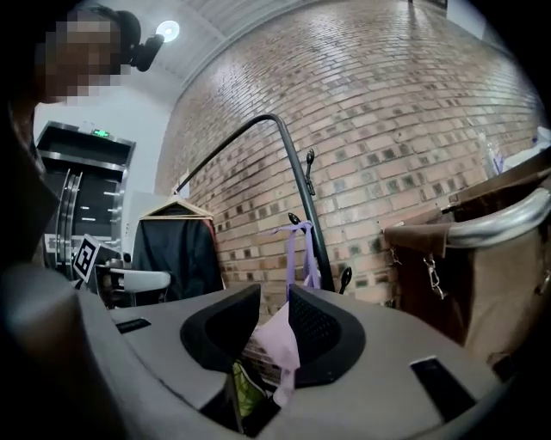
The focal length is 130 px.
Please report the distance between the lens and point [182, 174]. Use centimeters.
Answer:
113.2 cm
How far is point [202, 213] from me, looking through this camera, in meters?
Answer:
0.779 m
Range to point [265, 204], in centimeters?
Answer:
62.2 cm
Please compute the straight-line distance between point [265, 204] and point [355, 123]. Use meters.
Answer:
0.553 m
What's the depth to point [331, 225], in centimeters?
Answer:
47.4 cm
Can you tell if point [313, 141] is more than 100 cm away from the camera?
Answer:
nope
